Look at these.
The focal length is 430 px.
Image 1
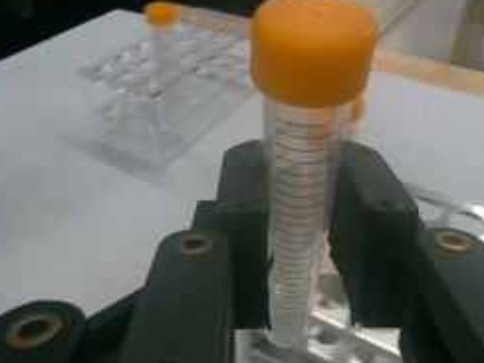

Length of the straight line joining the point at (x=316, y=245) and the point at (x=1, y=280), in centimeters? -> roughly 26.8 centimetres
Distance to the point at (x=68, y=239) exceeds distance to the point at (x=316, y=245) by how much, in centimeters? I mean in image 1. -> Estimated 22.1 centimetres.
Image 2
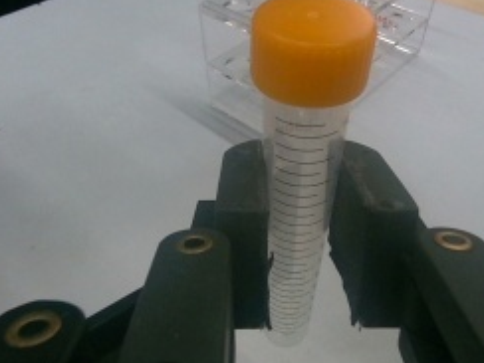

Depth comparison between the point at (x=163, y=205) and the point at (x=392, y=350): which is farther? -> I think the point at (x=163, y=205).
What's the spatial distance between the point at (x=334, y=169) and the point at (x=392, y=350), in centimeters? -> approx 13.1 centimetres
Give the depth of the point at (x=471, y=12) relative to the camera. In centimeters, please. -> 37.4 centimetres, roughly.
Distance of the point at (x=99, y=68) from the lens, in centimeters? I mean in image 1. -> The point at (x=99, y=68) sits about 36.5 centimetres away.
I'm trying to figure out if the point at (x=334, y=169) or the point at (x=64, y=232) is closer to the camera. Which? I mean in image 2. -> Going with the point at (x=334, y=169).
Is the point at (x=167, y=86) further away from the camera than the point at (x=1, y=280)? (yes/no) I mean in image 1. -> yes
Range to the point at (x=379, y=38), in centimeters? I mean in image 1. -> About 214.4 centimetres.
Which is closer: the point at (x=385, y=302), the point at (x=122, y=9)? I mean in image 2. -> Should be the point at (x=385, y=302).
